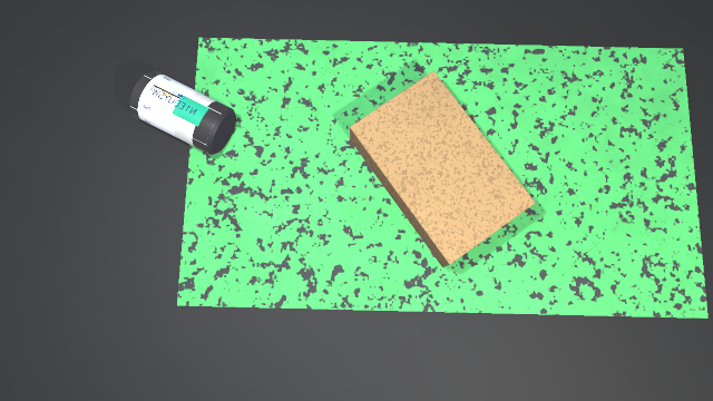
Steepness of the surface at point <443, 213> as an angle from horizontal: 0 degrees
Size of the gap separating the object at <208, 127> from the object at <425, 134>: 15.1 cm
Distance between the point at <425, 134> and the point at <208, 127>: 26.9 cm
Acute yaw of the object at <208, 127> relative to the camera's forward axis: 64 degrees
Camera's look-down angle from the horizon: 79 degrees
